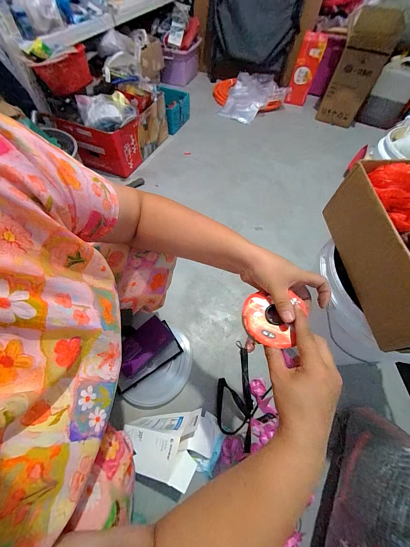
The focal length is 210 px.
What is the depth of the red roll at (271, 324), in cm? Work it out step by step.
Edge pixels: (241, 314), (307, 314)
Actual span ≈ 9.1 cm
Span in pixels = 307 - 241 = 66 px
Depth = focal length * actual span / span in pixels = 210 * 9.1 / 66 = 29.0 cm
